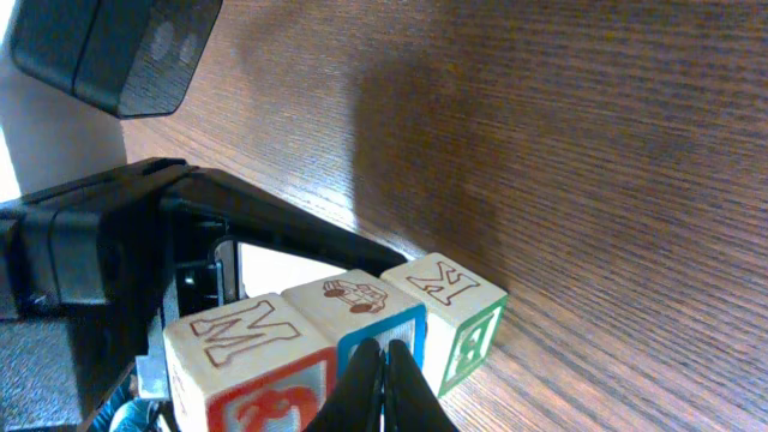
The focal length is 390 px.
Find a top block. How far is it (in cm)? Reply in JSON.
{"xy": [465, 301], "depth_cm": 11.6}
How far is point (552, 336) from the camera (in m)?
0.118
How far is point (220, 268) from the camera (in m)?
0.116
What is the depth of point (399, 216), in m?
0.155
